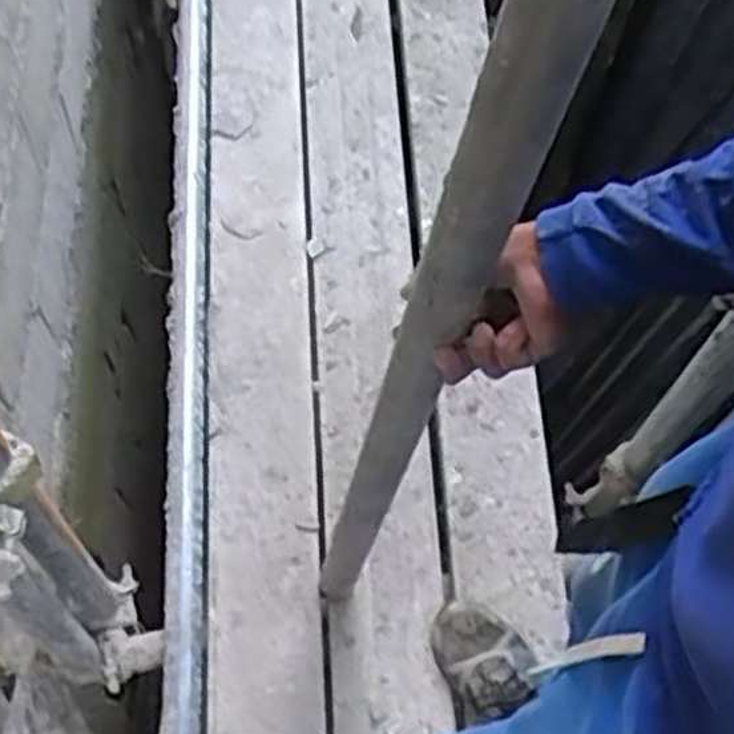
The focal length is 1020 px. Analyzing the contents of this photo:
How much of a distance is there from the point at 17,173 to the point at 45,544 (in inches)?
26.92

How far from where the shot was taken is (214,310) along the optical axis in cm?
149.0

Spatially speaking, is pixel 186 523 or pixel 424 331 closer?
pixel 424 331

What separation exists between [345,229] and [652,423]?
23.67 inches

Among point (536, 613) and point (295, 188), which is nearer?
point (536, 613)

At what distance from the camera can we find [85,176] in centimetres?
193.5

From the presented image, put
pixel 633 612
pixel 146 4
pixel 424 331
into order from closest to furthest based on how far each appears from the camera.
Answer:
pixel 633 612, pixel 424 331, pixel 146 4

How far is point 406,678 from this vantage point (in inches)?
51.71

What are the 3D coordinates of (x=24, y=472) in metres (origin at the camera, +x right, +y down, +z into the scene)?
(-0.291, 0.090, 0.857)

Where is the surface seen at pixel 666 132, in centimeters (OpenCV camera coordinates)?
(51.5, -40.4, 176.4)

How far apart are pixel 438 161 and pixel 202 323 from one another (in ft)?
1.519

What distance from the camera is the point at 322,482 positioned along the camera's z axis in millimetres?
1412

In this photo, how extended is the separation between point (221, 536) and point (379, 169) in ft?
2.112

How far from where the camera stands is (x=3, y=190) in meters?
1.377

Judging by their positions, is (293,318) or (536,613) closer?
(536,613)

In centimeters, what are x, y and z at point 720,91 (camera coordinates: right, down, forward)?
(58.6, -45.9, 170.7)

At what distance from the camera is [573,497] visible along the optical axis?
1.492 m

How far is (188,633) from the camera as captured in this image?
1327 millimetres

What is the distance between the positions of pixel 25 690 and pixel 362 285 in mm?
723

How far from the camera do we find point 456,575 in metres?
1.367

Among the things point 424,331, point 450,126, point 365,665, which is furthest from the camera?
point 450,126

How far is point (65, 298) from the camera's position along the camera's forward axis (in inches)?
69.37

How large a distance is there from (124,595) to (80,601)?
0.079 m
